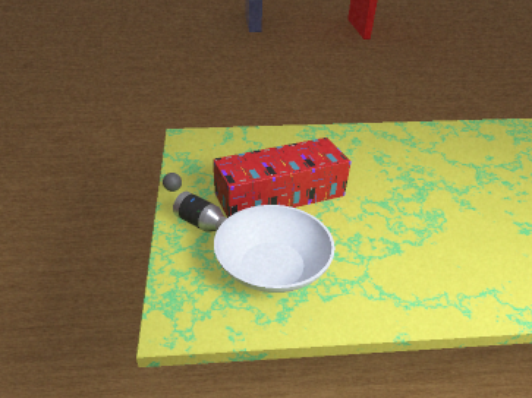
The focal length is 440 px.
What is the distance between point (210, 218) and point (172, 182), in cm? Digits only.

15

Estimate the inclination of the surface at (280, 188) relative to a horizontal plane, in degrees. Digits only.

90

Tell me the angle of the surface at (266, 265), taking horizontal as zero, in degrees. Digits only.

0

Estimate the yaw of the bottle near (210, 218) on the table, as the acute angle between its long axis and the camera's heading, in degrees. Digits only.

56

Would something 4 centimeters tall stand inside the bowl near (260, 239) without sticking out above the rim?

Yep.

